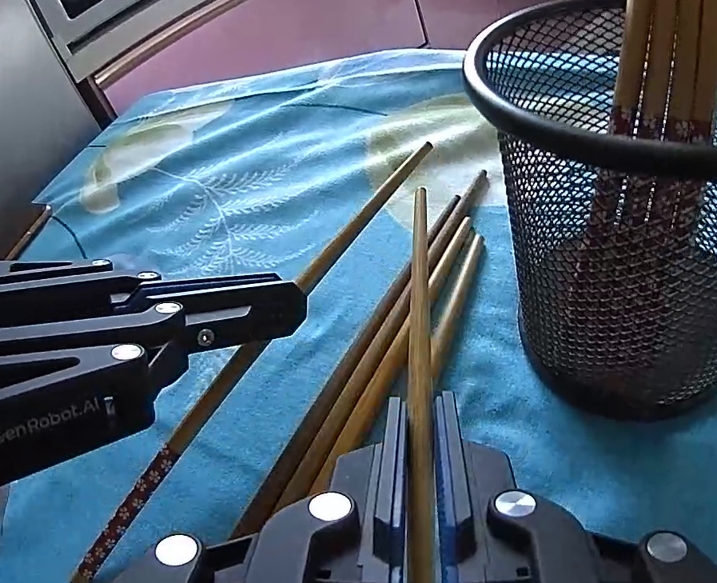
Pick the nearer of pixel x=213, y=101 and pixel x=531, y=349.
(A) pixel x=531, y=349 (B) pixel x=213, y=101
(A) pixel x=531, y=349
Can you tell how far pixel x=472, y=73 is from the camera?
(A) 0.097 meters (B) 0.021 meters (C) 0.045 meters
(A) 0.097 meters
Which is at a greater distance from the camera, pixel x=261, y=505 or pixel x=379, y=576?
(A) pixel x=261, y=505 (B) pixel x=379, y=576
(A) pixel x=261, y=505
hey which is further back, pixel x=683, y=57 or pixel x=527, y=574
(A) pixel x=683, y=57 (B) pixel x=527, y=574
(A) pixel x=683, y=57
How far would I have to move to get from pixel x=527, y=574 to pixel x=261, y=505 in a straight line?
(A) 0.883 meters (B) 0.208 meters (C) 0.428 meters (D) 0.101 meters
(D) 0.101 meters
